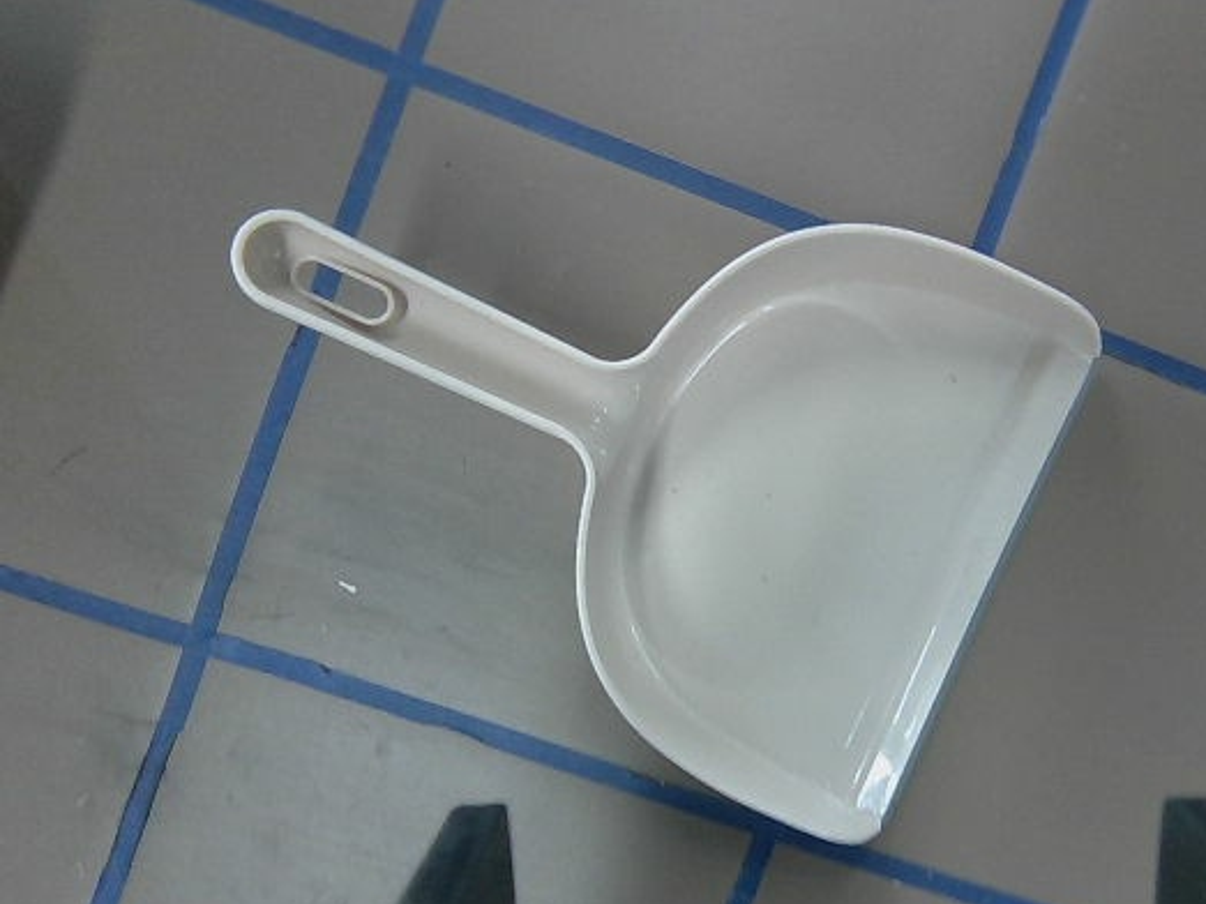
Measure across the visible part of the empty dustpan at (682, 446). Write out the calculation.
Actual span: about 31.0 cm
Edge pixels: (232, 240), (987, 587)
Apparent span = sqrt((987 - 232)^2 + (587 - 240)^2) = 831 px
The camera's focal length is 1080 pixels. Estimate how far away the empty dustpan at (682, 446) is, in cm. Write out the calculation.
Distance from the camera = focal length * actual span / apparent span = 1080 * 31.0 / 831 = 40.3 cm
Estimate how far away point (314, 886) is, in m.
0.432
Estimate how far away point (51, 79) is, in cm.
41.0
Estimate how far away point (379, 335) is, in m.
0.382
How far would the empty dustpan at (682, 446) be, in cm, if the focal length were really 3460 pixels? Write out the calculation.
Distance from the camera = focal length * actual span / apparent span = 3460 * 31.0 / 831 = 129.1 cm
